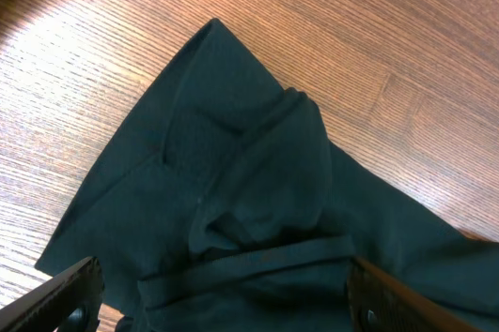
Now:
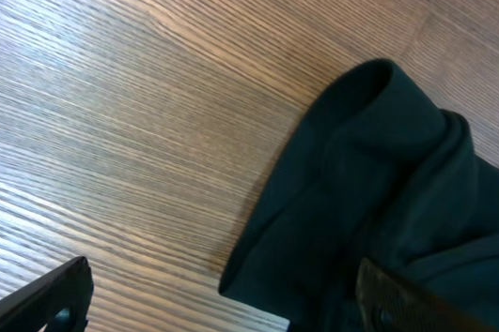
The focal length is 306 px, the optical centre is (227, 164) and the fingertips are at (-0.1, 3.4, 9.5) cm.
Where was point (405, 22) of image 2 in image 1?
[370, 82]
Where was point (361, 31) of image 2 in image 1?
[332, 91]
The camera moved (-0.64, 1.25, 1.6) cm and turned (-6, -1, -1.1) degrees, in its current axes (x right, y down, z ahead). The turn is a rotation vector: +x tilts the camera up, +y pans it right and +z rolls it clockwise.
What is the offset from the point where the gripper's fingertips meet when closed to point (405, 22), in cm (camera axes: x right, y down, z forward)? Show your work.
Same point in image 1: (370, 82)
Lens distortion: small
With the camera's turn undone = (370, 82) rotated by (6, 1, 1.1) degrees = (384, 49)
Disparity in y = 49 - 22 = 27 px
Pixels from centre = 49 - 164 = -115 px
Depth = (focal length × move down - pixels from centre × move ahead) / disparity = (306 × 1.25 - (-115) × 1.6) / 27 = (382.5 - (-184)) / 27 = 566.5 / 27 = 21.0 cm
Right of the camera ≈ 12.4 cm
Down from the camera ≈ -9.9 cm
Offset = (right, down, depth) - fingertips = (12.4, -9.9, 21.0) - (-0.1, 3.4, 9.5) = (12.5, -13.3, 11.5) cm
Is that point where the fingertips would close? no
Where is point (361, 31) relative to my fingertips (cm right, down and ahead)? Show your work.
Same point in image 1: (332, 91)
Lens distortion: small
With the camera's turn undone = (332, 91) rotated by (6, 1, 1.1) degrees = (343, 58)
Disparity in y = 58 - 31 = 27 px
Pixels from centre = 58 - 164 = -106 px
Depth = (focal length × move down - pixels from centre × move ahead) / disparity = (306 × 1.25 - (-106) × 1.6) / 27 = (382.5 - (-169.6)) / 27 = 552.1 / 27 = 20.4 cm
Right of the camera = (x - centre x) × depth / focal length = (361 - 227) × 20.4 / 306 = 8.9 cm
Down from the camera = (y - centre y) × depth / focal length = (31 - 164) × 20.4 / 306 = -8.9 cm
Offset = (right, down, depth) - fingertips = (8.9, -8.9, 20.4) - (-0.1, 3.4, 9.5) = (9.0, -12.3, 10.9) cm
Is that point where the fingertips would close? no
